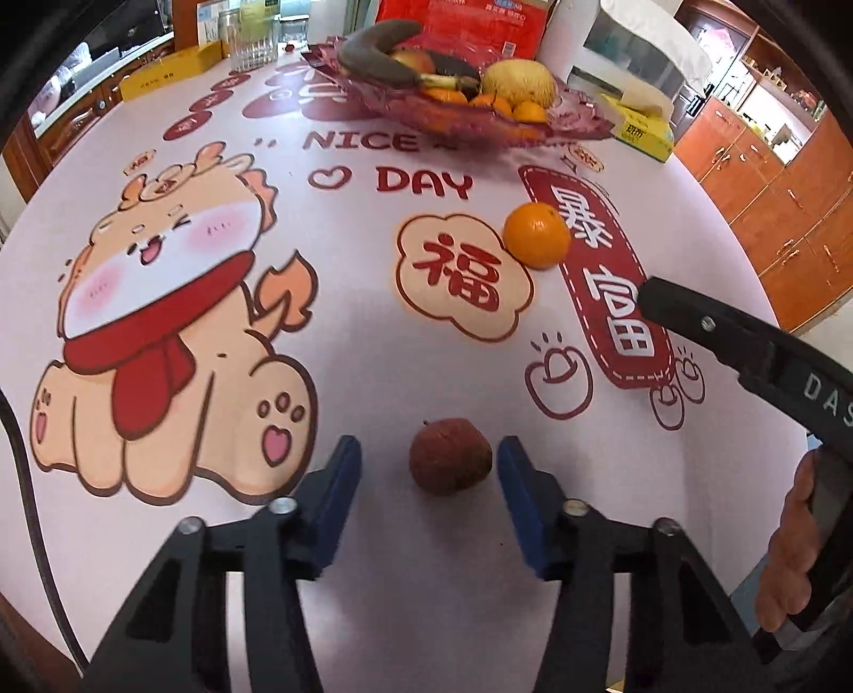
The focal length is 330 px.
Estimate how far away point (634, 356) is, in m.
0.181
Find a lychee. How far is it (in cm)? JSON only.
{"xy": [448, 454], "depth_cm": 11.2}
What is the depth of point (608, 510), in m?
0.138
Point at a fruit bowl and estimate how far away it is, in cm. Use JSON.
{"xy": [479, 124], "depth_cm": 15.5}
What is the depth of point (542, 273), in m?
0.190
